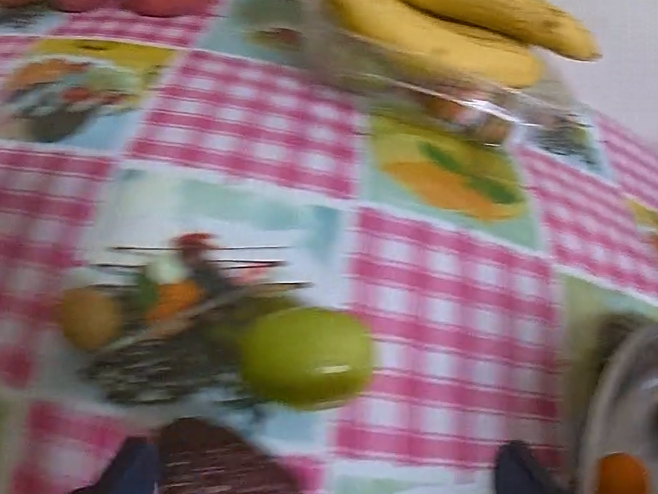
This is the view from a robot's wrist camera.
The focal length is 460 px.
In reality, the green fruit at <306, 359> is 5 cm wide.
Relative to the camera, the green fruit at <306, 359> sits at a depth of 16 cm.
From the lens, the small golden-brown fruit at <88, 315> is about 16 cm away.
